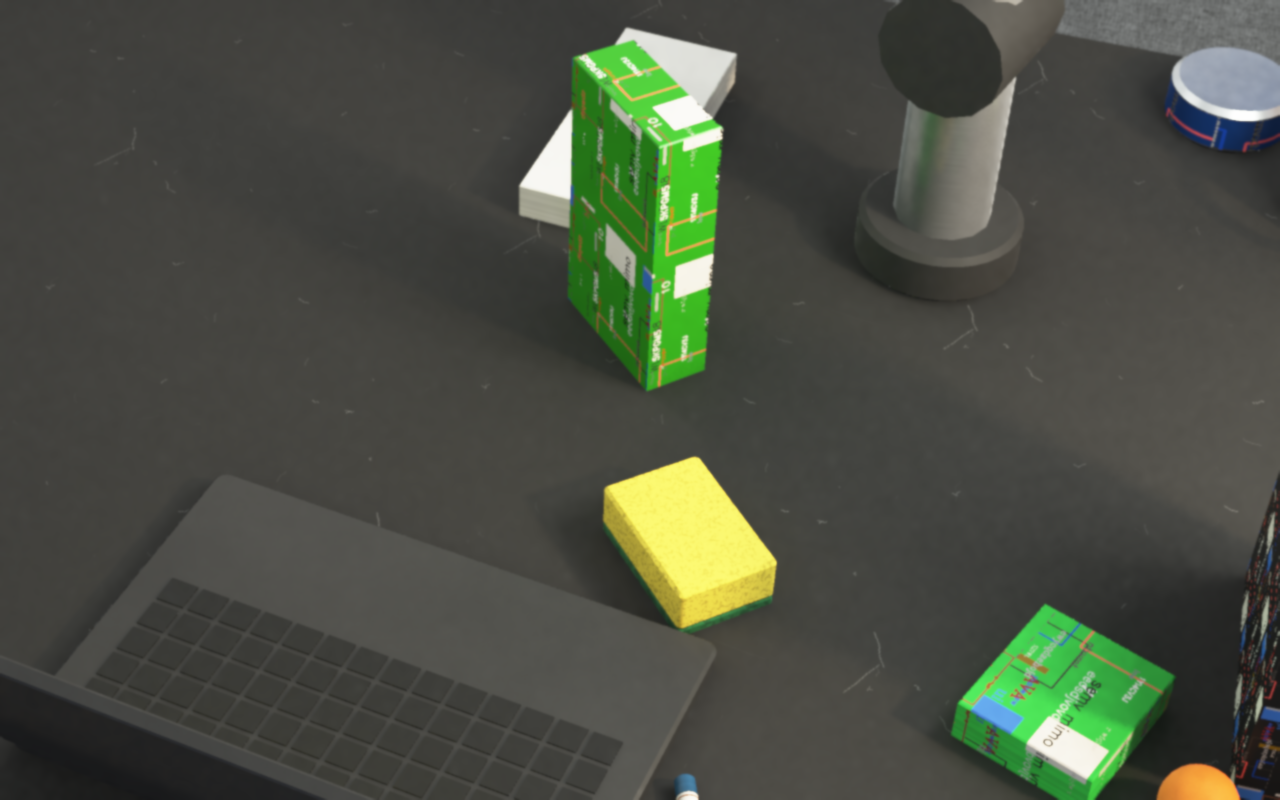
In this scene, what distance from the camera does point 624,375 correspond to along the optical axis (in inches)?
52.85

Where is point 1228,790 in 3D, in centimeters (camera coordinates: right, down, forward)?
(28.6, 19.0, 108.5)

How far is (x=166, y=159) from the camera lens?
148.1 cm

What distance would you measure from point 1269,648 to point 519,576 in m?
0.391

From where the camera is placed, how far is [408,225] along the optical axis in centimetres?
144.0

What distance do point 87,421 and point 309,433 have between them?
0.129m

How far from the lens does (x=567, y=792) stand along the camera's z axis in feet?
3.604

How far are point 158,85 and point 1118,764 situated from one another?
814mm

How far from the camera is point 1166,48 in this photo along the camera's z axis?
3249 mm

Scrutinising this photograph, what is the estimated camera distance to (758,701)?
116.2 cm

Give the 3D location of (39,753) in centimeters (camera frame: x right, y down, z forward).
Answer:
(-30.0, 17.6, 111.4)

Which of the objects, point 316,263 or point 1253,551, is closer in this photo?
point 1253,551

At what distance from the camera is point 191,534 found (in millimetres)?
1217

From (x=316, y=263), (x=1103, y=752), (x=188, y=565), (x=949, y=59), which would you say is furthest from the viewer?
(x=316, y=263)

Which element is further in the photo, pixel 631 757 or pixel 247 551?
pixel 247 551

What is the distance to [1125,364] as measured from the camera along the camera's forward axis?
1.366 metres

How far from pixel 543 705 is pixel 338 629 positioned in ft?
0.391

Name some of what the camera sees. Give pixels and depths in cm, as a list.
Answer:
- box [642, 212]: 125.5 cm
- sponge [688, 546]: 119.5 cm
